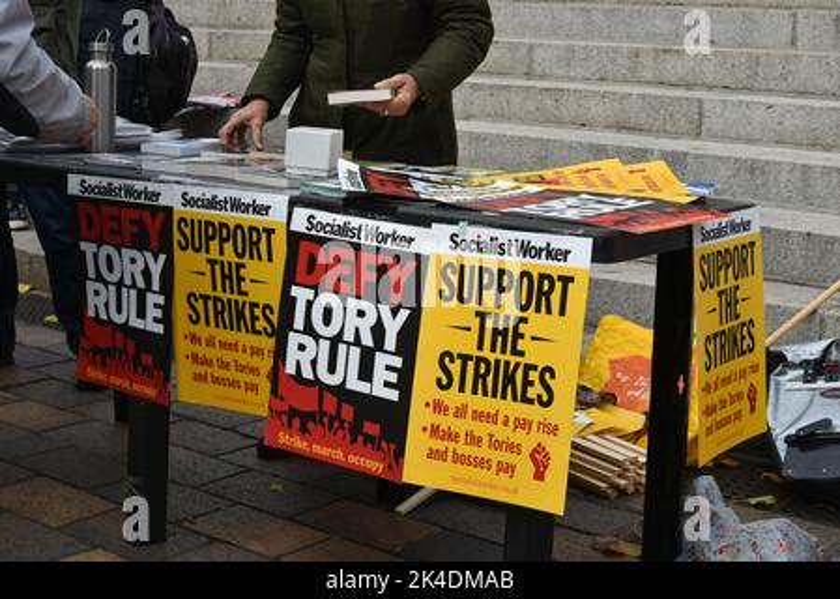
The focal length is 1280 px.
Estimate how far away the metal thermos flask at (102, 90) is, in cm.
383.4
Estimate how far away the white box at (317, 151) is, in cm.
336.3
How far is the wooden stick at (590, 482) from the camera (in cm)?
404.3
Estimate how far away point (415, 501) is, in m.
3.881
